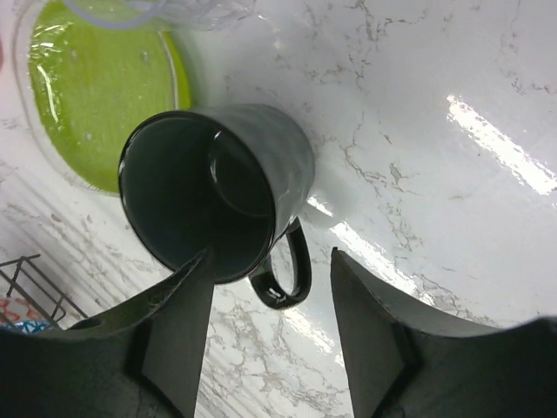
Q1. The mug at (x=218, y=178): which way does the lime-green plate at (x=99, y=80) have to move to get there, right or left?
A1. Right.

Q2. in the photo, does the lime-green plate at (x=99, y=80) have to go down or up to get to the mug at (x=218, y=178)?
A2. Down.

